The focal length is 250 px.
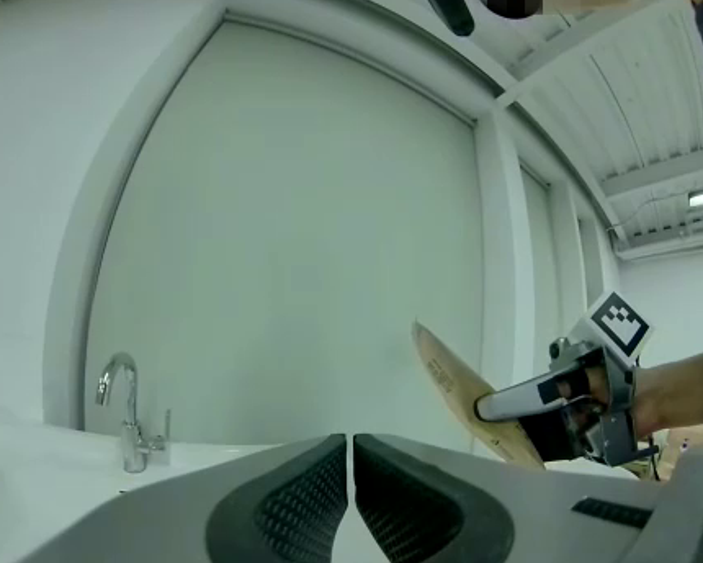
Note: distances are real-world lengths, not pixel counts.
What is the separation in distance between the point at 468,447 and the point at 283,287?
42.77 inches

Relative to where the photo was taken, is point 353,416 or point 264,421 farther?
point 353,416

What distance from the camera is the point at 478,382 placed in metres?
0.22

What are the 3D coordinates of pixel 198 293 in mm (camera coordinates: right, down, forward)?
(-426, 25, 622)

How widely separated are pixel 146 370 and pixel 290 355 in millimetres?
412

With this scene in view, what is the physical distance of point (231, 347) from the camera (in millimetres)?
631

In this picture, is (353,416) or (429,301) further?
(429,301)

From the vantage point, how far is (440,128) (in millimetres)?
1259

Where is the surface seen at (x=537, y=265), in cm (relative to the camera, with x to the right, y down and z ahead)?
(125.2, -13.6, 146.8)

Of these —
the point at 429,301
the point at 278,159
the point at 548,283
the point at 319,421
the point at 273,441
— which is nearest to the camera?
the point at 273,441

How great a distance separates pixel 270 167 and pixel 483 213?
3.577ft

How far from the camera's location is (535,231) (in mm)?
1547

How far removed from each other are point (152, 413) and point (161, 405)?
1.38 inches

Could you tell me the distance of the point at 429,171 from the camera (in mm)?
1128

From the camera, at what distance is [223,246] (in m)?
0.68

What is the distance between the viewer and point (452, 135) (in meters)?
1.29

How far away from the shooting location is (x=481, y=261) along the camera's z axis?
1.18 meters

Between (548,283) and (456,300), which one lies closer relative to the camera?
(456,300)

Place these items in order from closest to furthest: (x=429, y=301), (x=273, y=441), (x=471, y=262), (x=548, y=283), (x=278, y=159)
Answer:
(x=273, y=441)
(x=278, y=159)
(x=429, y=301)
(x=471, y=262)
(x=548, y=283)

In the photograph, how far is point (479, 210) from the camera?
49.44 inches

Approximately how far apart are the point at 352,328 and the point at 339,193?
48.0 centimetres

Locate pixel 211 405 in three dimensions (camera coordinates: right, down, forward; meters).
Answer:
(-0.390, 0.334, 0.572)

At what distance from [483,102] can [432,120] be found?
1.406 ft
